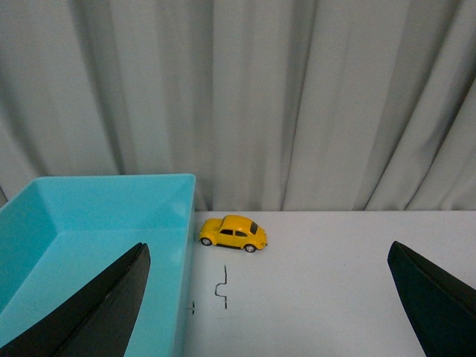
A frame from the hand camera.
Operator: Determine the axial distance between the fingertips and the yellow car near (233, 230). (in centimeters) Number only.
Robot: 27.0
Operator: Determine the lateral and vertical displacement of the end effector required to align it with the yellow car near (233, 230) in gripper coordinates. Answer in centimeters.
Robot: 1.4 to the left / 21.4 down
